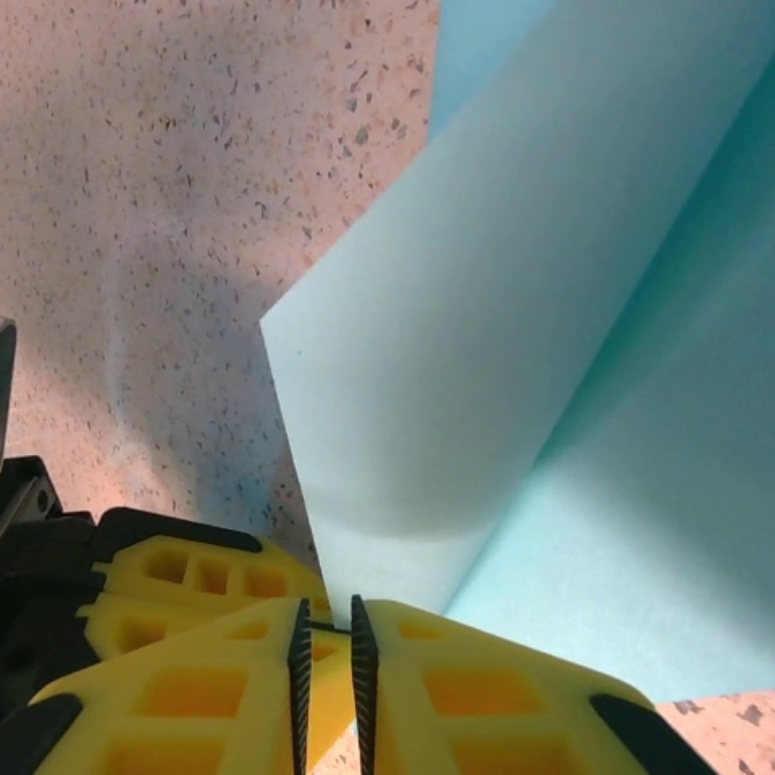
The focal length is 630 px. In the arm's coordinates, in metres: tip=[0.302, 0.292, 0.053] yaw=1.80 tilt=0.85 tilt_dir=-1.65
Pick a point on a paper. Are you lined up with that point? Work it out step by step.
Paper: at (578, 356)
Spot straight below the gripper: (497, 537)
Error right in the image ≈ 0.015 m
Error up in the image ≈ 0.038 m
Image right, in the arm's axes = (cos(yaw), sin(yaw)) = (cos(1.80), sin(1.80)) = (-0.227, 0.974)
Image up, in the arm's axes = (-sin(yaw), cos(yaw)) = (-0.974, -0.227)
Move = error right × image right + error up × image up = 0.015 × (-0.227, 0.974) + 0.038 × (-0.974, -0.227) = (-0.040, 0.006) m
New position = tip + move = (0.302, 0.292) + (-0.040, 0.006) = (0.262, 0.298) m
Distance to move = √((-0.040)² + 0.006²) = 0.040 m
Lined up (within 0.02 m)? 0.040 ≥ 0.02, so no
